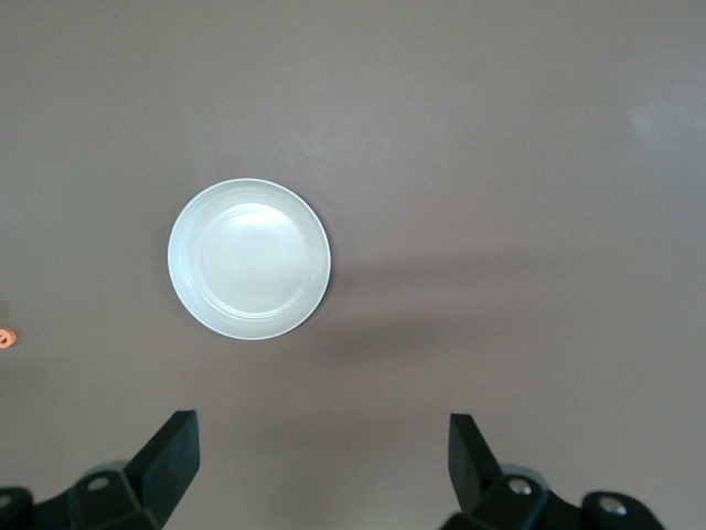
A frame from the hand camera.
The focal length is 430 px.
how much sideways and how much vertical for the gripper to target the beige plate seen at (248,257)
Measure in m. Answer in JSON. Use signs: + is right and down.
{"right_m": -0.12, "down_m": -0.03}
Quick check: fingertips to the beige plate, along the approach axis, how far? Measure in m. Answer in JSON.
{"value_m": 0.38}
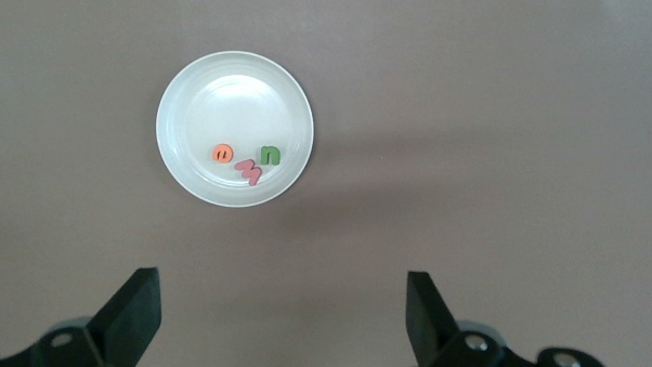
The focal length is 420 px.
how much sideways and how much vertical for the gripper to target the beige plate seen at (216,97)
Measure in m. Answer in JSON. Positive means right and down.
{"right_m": -0.11, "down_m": -0.05}
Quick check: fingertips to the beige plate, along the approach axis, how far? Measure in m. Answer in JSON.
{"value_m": 0.39}
